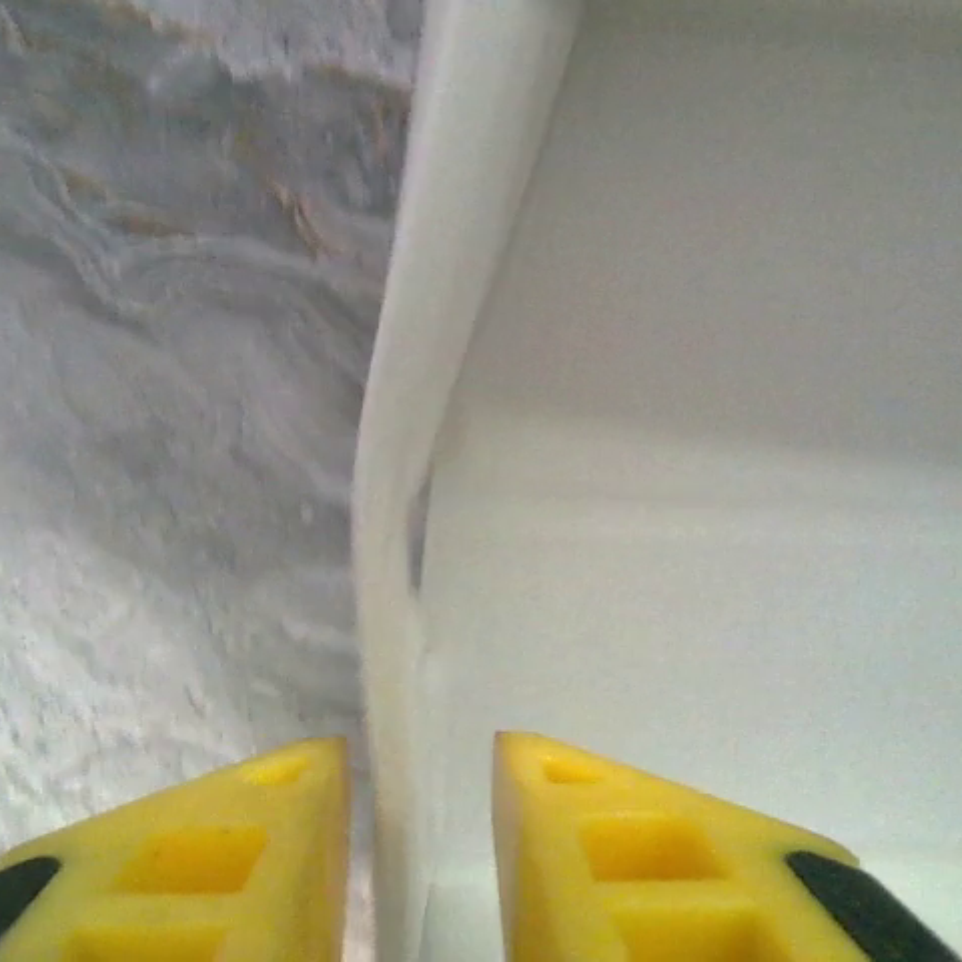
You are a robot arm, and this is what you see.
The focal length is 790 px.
vertical distance from gripper axis to the paper box seen at x=716, y=502 (tool frame), in inches? Return JSON. Positive means down. Answer: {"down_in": -0.3}
left/right distance from the fingertips to the paper box seen at x=716, y=502
Use inches. Return JSON. Positive means right. Answer: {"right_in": 2.1}
